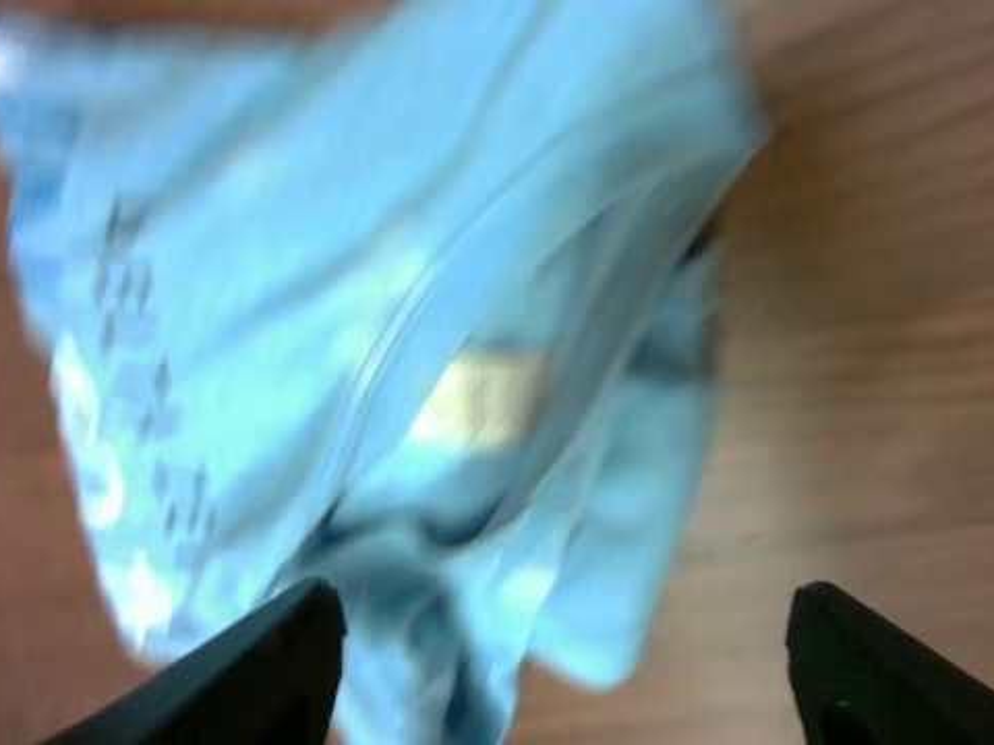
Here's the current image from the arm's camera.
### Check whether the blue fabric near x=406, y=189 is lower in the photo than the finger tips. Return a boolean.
false

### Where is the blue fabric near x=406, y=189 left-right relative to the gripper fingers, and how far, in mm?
46 to the left

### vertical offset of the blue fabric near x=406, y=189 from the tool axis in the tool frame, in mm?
38 up

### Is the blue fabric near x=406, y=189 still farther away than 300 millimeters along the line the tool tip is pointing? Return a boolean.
false

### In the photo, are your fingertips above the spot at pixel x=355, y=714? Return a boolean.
true

